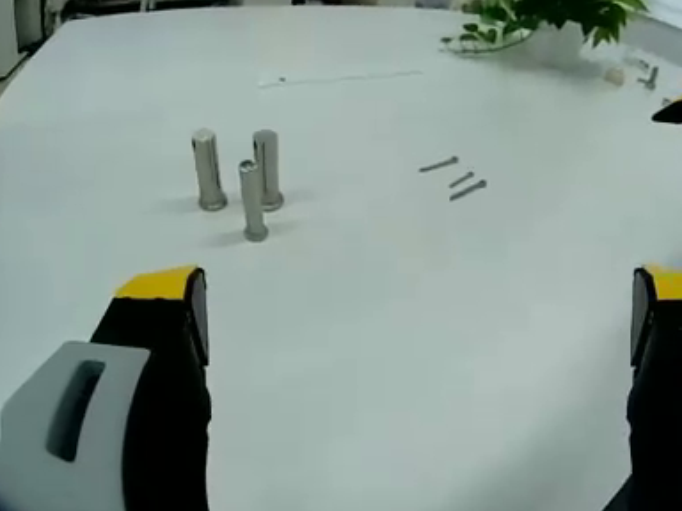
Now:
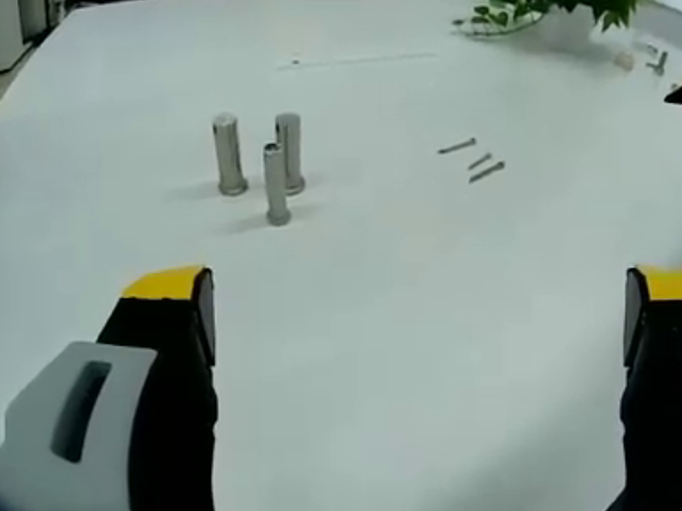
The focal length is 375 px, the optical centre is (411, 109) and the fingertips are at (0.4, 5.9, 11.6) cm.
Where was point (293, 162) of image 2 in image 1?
[272, 179]
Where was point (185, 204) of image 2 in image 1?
[168, 217]
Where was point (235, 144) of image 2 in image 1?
[214, 160]
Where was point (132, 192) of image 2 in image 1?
[117, 203]
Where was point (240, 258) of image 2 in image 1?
[226, 269]
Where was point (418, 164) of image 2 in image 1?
[400, 181]
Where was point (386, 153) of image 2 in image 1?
[368, 170]
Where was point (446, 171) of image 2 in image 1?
[430, 188]
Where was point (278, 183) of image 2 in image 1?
[255, 199]
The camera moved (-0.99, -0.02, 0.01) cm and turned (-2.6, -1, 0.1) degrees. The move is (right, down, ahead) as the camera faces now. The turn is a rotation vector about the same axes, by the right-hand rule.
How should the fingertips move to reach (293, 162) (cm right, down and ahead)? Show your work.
Same point in image 1: (272, 179)
Lens distortion: too large to triangulate
Depth by eye: about 28.0 cm
Right of the camera: about -9.1 cm
Down from the camera: about 4.1 cm
Offset = (right, down, depth) - fingertips = (-9.1, 4.1, 28.0) - (0.4, 5.9, 11.6) = (-9.5, -1.8, 16.4) cm
Between the fingers? no
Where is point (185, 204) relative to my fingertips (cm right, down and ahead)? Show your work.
Same point in image 1: (168, 217)
Lens distortion: too large to triangulate
Depth by eye: about 24.7 cm
Right of the camera: about -17.6 cm
Down from the camera: about 7.4 cm
Offset = (right, down, depth) - fingertips = (-17.6, 7.4, 24.7) - (0.4, 5.9, 11.6) = (-18.0, 1.5, 13.1) cm
Between the fingers? no
